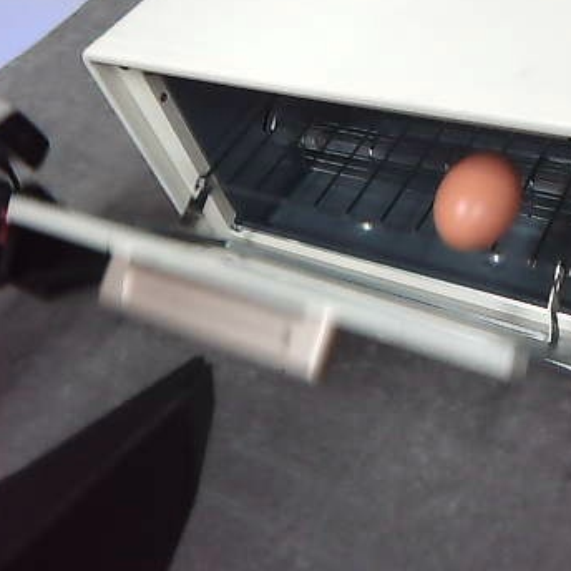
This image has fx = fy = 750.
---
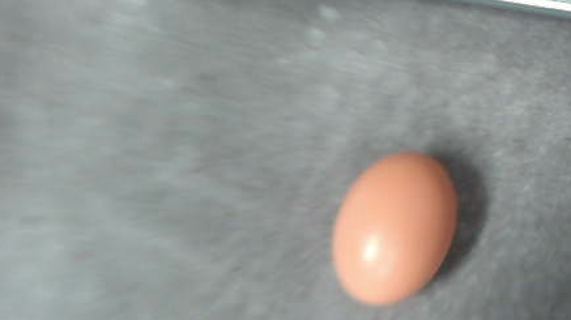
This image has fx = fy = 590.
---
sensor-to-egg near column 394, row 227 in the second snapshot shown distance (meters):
0.208
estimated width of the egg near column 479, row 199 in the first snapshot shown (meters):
0.046
